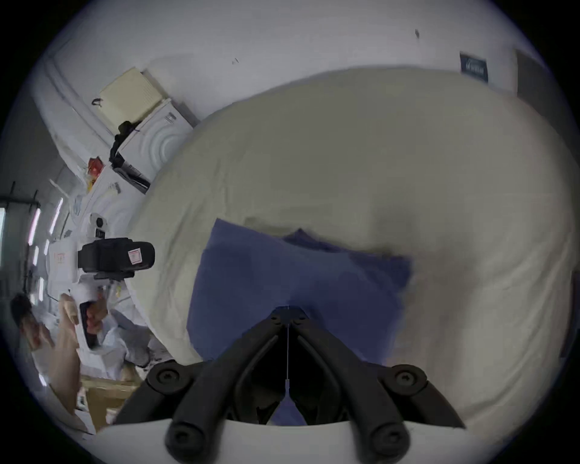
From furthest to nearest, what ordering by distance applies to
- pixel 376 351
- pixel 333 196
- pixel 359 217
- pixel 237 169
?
1. pixel 237 169
2. pixel 333 196
3. pixel 359 217
4. pixel 376 351

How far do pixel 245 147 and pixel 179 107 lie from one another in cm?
135.1

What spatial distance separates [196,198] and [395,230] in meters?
0.39

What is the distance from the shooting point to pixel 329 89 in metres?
0.38

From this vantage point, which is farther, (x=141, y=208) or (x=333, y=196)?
(x=141, y=208)

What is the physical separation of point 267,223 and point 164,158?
1195mm

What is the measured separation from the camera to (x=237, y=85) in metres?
0.80

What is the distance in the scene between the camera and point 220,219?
10.75 inches

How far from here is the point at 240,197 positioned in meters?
0.28

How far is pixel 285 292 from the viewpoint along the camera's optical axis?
0.546 feet

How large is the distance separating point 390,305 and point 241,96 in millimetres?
1287

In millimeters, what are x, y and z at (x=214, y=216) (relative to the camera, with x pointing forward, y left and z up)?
(287, 135, 29)

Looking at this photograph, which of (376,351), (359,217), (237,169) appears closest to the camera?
(376,351)

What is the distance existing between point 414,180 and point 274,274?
0.19 metres

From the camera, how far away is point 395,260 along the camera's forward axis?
0.14 meters

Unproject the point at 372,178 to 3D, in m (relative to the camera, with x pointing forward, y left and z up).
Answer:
(0.187, -0.100, 0.066)

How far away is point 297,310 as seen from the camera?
0.326ft

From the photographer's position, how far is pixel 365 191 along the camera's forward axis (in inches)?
7.23

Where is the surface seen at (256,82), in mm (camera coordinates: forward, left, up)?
(761, 205, 902)

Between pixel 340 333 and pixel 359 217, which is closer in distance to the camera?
pixel 340 333

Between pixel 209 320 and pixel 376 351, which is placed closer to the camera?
pixel 376 351

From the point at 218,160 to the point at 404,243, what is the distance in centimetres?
45.0

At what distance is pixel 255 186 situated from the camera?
0.895 ft
